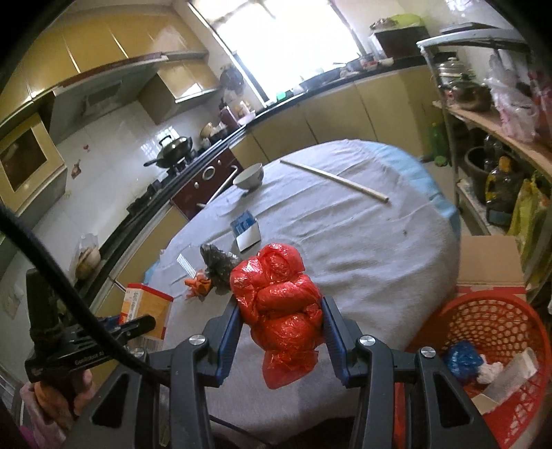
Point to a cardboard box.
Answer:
[488,257]

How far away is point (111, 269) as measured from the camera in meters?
0.556

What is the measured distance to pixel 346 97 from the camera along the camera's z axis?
3.643 feet

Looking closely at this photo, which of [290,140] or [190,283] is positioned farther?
[290,140]

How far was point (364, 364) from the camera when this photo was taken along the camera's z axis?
6.4 cm

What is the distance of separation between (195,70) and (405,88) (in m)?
1.746

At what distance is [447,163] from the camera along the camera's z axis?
43.18 inches

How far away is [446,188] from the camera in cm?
98.5

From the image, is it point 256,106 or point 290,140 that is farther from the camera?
point 256,106

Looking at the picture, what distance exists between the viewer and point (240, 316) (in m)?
0.103

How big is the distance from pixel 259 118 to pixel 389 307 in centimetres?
156.5

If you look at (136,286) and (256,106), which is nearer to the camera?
(136,286)

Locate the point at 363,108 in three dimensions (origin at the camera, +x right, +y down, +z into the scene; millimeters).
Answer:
(564, -900, 1131)

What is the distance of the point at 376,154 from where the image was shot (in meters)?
0.453

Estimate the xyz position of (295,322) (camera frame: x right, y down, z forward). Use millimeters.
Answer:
(8, 40, 102)

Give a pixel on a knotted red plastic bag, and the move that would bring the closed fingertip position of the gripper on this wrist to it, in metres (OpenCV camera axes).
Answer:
(279, 311), offset (-0.001, -0.002, -0.024)

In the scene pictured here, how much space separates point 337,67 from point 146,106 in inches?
59.64

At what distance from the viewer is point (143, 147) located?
1.235 meters

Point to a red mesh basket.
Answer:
(490, 332)

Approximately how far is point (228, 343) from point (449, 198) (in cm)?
135.6
